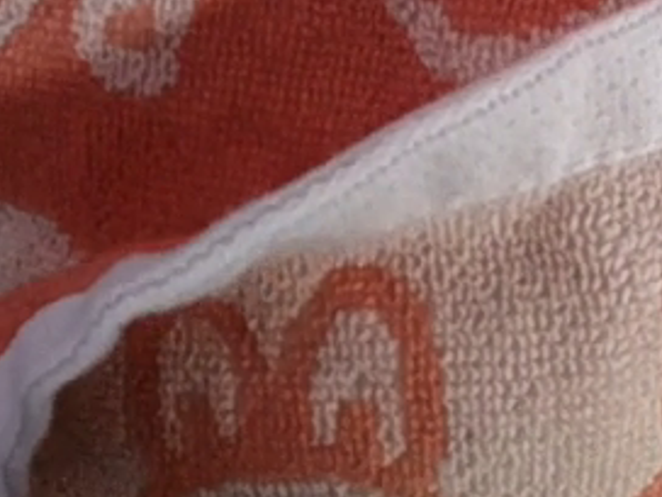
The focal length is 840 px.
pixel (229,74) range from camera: 9.3 centimeters
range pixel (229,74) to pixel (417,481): 5.0 centimeters
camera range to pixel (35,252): 10.4 centimeters
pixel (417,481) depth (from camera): 8.8 centimeters
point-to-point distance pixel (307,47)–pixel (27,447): 5.7 centimeters
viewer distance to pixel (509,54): 8.7 centimeters
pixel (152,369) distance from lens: 9.5 centimeters
